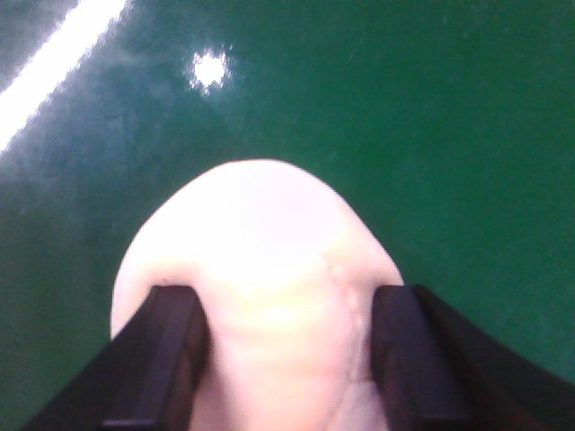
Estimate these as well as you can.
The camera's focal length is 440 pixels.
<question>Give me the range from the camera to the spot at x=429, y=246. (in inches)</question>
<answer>6.0</answer>
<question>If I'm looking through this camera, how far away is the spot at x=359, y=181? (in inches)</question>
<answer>6.1</answer>
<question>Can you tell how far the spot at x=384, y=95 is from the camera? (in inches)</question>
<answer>6.3</answer>
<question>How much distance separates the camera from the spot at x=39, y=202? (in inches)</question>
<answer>6.1</answer>
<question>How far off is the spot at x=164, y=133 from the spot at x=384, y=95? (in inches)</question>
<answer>3.2</answer>
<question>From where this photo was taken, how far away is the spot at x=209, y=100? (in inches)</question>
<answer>6.4</answer>
